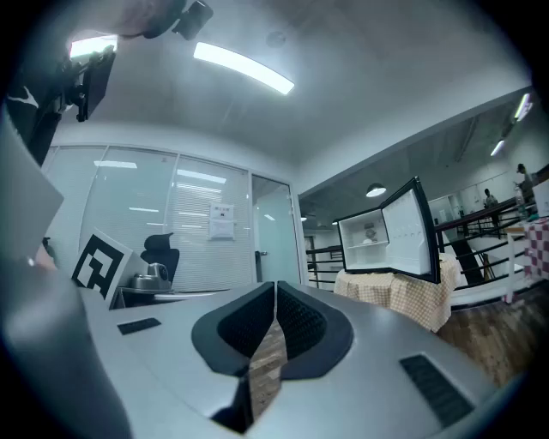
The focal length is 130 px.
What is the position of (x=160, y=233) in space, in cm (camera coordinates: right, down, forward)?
(-126.0, 16.0, 117.5)

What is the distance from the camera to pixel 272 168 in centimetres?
239.2

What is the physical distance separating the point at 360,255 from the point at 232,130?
108.27 inches

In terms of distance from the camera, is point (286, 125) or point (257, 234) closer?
point (257, 234)

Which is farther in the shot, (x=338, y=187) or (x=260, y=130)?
(x=338, y=187)

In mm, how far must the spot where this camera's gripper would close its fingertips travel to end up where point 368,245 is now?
1233

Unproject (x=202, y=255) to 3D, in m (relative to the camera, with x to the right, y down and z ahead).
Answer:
(-0.832, 0.429, 1.380)

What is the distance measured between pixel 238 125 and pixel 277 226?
208.9cm

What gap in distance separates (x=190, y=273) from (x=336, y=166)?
2601 mm

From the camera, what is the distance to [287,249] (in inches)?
90.32

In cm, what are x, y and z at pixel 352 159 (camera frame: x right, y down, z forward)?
(123.0, -95.2, 176.6)

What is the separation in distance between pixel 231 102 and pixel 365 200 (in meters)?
4.416

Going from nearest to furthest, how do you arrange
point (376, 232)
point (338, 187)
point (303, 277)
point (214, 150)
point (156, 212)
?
point (376, 232), point (156, 212), point (214, 150), point (303, 277), point (338, 187)

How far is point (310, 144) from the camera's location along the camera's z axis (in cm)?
251.5

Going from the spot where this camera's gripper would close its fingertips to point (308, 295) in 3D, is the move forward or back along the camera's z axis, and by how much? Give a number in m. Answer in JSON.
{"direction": "back", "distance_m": 0.028}

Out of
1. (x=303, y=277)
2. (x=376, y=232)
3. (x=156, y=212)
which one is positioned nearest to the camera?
(x=376, y=232)

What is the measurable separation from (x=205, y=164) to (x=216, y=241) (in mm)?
1113

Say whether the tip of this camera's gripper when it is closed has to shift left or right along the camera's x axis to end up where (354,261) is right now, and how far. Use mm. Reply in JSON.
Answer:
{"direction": "right", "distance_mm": 742}

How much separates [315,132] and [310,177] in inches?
41.13

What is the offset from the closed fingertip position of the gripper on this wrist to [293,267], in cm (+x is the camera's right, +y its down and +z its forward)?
(36.0, 82.2, 213.1)

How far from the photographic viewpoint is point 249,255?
1723mm

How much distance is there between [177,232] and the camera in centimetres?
127.9

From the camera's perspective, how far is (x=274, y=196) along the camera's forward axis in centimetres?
242.6

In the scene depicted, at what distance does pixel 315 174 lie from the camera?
7.755 ft

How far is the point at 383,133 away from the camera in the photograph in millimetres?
1354

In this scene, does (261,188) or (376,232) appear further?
(261,188)

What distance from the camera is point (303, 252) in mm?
2295
